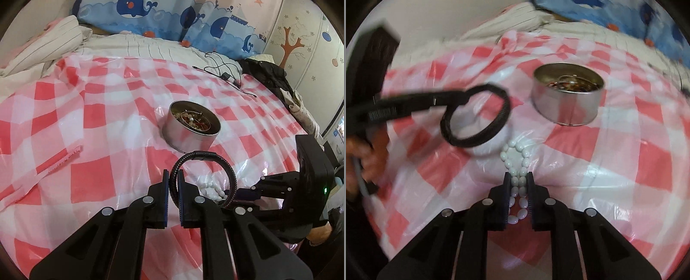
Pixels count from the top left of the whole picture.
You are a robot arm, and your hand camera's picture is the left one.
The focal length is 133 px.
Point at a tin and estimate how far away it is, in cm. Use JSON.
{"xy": [191, 129], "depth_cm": 19.9}
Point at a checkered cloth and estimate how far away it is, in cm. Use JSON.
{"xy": [90, 138], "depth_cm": 16.1}
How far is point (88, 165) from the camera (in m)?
0.139
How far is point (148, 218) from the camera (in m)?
0.067
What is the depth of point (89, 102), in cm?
19.8
